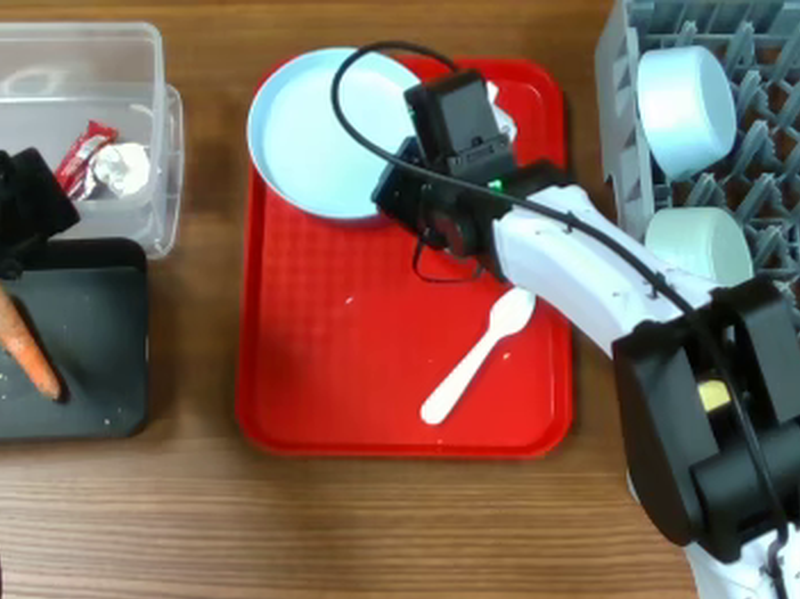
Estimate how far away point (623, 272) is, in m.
0.60
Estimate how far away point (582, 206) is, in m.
0.67
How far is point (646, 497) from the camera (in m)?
0.60
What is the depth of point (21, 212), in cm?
76.1
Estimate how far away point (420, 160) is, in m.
0.87
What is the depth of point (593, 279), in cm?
60.7
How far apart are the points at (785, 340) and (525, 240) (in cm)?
18.8
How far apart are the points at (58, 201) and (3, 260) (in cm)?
6.1
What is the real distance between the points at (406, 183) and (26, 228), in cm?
30.6
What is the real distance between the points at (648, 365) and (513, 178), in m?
0.23
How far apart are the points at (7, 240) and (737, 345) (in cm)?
51.1
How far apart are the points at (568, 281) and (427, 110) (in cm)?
20.4
